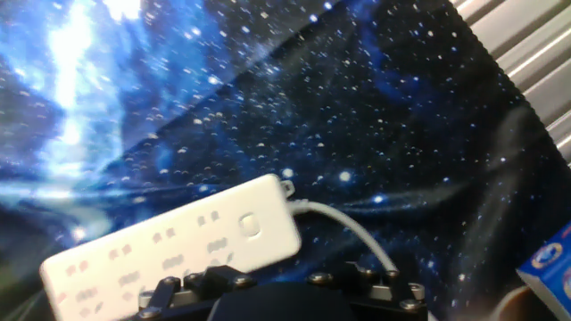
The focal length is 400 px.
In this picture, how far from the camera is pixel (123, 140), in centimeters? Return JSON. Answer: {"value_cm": 39.0}
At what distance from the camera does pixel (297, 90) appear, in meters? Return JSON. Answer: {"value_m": 0.382}
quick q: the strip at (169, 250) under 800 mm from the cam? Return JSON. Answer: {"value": true}
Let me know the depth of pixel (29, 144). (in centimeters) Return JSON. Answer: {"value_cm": 39.4}
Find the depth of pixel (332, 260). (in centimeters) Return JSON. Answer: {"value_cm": 37.5}
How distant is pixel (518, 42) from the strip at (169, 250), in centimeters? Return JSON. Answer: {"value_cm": 36.8}
